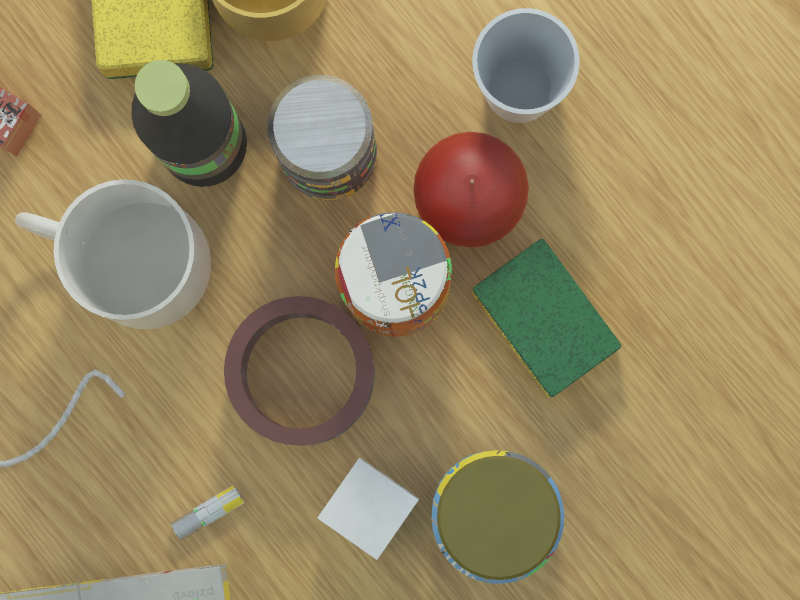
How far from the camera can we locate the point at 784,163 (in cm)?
147.2

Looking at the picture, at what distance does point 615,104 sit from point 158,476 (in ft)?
1.314

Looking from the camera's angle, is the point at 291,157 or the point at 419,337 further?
the point at 419,337

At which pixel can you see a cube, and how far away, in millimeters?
[368,508], 1412 millimeters

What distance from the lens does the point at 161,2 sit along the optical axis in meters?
1.446

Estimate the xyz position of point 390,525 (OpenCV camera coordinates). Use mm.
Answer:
(-6, 147, 1411)

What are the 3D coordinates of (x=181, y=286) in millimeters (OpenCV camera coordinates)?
(-138, -9, 1367)

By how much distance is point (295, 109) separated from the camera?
135.7cm

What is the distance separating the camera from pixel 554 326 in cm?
143.5

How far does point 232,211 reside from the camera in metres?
1.475

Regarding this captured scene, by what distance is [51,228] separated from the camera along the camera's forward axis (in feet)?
4.542

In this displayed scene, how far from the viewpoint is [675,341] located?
1464mm

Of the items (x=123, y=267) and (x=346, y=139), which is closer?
(x=346, y=139)

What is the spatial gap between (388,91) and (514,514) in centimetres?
32.5

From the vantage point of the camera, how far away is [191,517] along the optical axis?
4.748ft

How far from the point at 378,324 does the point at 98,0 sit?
297 millimetres

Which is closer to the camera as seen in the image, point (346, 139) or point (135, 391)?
point (346, 139)

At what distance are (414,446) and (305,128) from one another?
24.2cm
